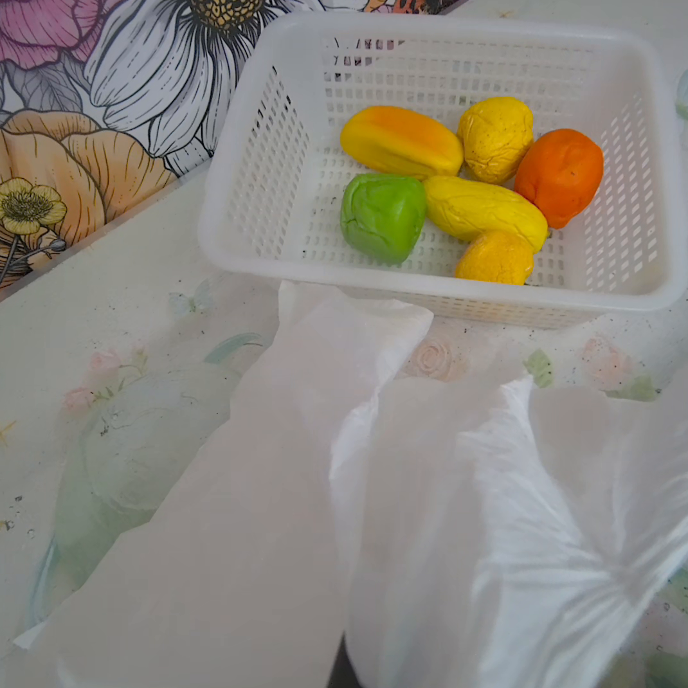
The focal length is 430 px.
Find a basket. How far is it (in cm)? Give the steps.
Pixel: (640, 198)
Opposite edges: (217, 146), (683, 189)
Size in pixels = √((683 - 217)² + (189 - 146)²) = 468 px
Actual size ≈ 35.8 cm
Depth = focal length × actual size / size in pixels = 430 × 35.8 / 468 = 32.9 cm
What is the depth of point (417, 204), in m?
0.380
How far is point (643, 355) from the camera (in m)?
0.385
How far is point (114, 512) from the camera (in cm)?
36.0
